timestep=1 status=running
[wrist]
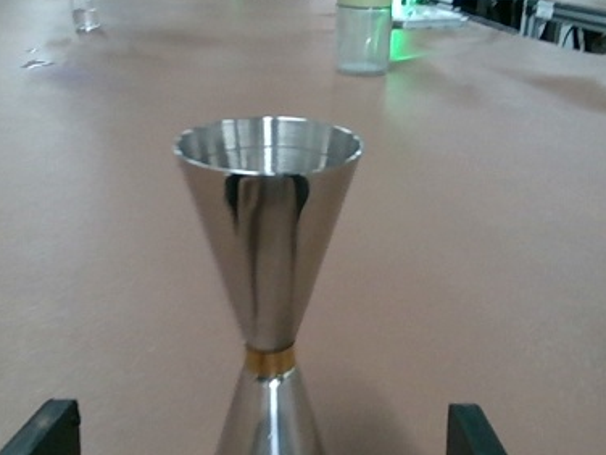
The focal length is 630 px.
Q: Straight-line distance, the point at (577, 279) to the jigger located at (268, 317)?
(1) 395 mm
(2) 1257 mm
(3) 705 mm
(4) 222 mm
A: 4
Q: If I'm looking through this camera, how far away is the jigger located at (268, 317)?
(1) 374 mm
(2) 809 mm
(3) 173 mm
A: 3
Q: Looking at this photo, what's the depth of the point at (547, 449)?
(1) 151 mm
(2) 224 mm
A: 2
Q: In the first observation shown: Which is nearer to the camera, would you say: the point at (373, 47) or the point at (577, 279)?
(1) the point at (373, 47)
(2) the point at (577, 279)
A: 2
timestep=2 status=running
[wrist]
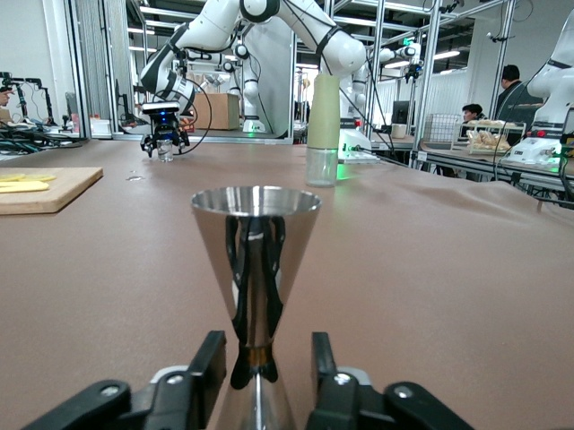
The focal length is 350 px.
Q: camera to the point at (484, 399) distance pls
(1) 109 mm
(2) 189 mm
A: 2
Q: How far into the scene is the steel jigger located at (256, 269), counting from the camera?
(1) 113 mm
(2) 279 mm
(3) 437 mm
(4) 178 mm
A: 1
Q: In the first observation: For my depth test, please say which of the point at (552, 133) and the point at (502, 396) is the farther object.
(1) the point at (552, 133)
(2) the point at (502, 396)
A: 1
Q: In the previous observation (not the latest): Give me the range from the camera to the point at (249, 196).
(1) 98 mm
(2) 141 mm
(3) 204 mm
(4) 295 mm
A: 2
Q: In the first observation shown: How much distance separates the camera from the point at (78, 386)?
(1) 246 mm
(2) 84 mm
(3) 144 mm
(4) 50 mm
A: 1
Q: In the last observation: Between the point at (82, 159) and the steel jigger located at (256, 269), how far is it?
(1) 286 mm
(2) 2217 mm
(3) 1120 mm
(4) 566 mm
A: 3
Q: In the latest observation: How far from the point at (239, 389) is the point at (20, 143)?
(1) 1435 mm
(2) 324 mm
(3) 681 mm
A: 1
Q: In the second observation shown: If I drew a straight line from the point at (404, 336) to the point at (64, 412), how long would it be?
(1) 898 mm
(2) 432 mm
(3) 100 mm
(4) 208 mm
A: 4
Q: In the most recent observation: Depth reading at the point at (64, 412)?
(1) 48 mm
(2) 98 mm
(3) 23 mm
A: 2
